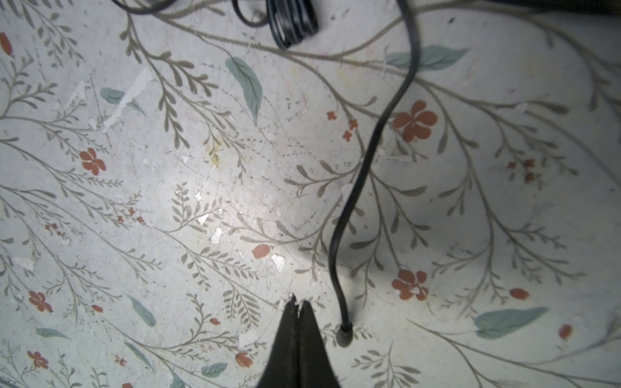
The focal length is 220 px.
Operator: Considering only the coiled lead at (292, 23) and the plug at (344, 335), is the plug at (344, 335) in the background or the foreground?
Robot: The background
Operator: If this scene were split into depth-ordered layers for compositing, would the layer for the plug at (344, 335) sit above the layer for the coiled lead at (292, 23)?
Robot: No
